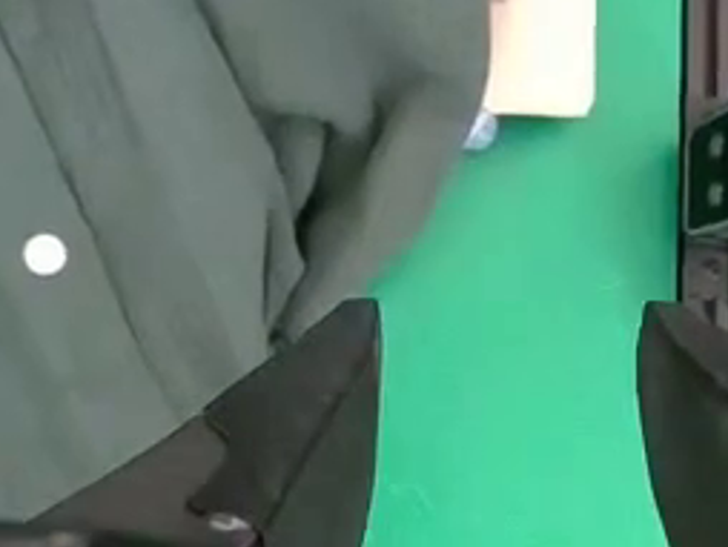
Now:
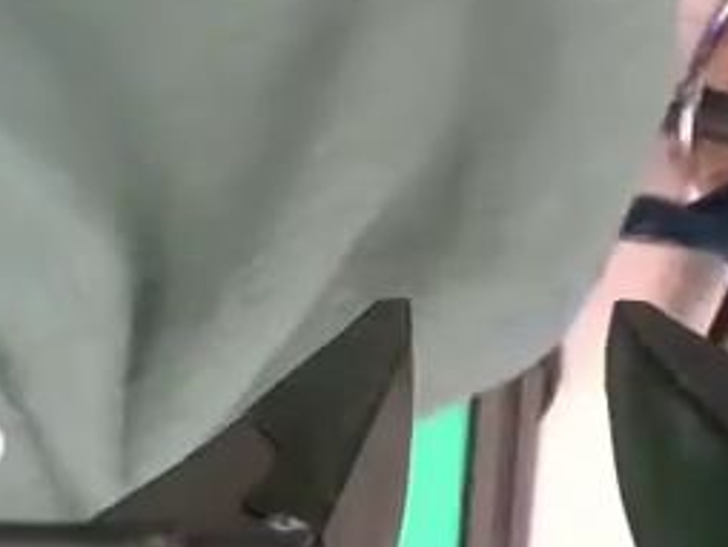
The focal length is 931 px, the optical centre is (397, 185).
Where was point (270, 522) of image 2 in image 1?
on the gripper
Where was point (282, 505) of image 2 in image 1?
on the gripper
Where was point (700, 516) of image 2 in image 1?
on the gripper
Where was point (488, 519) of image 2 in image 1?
out of view
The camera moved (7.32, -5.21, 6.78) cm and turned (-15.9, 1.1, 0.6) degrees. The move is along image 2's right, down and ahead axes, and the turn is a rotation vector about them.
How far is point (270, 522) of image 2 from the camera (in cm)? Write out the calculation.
Same point in image 1: it moves with the camera, so can't triangulate
Estimated depth ≈ 5.9 cm
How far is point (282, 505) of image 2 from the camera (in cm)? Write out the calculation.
Same point in image 1: it moves with the camera, so can't triangulate
Estimated depth ≈ 6.1 cm
